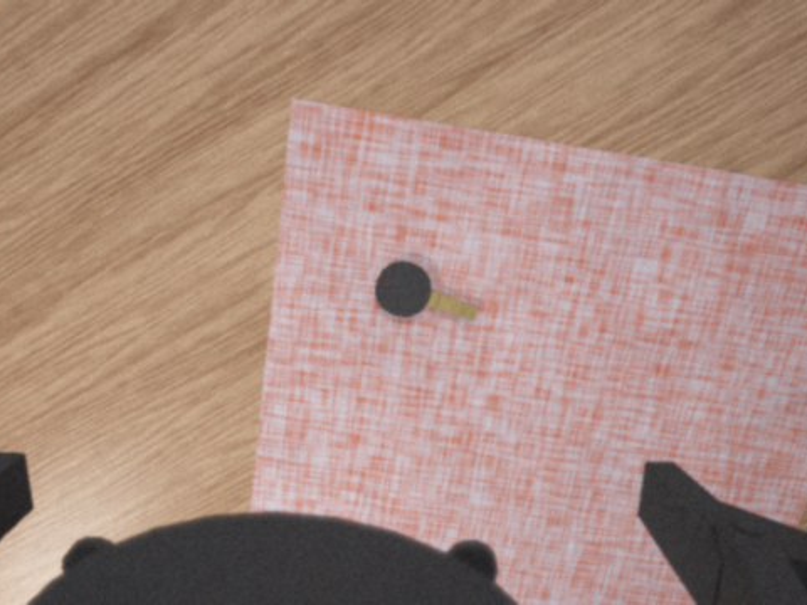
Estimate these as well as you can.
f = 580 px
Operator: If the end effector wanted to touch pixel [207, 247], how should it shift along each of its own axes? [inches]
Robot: The move is 3.3 in left, 0.5 in up and 7.3 in forward.
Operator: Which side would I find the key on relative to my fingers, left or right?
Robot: The answer is right.
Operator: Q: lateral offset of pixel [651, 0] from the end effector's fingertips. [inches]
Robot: Just about 4.7 in right.
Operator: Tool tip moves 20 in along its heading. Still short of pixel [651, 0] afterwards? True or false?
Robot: False
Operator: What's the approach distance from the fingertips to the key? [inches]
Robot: That'd be 7.1 in.
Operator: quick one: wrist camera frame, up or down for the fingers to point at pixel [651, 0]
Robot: Up, in the image.
